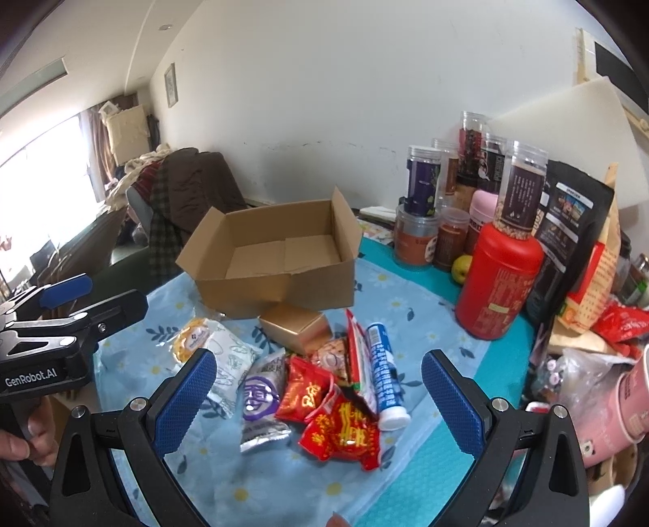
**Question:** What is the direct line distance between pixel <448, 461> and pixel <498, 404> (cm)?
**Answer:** Around 20.3 centimetres, point to point.

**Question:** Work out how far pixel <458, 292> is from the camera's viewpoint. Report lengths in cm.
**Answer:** That's 39.8 centimetres.

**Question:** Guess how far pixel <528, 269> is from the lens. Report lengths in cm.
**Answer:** Somewhere near 22.5 centimetres.

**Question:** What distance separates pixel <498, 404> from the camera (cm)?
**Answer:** The camera is 6.0 centimetres from pixel <498, 404>.

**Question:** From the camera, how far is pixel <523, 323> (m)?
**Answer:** I'd estimate 0.311 metres.

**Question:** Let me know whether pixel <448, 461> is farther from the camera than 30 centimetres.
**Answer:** no

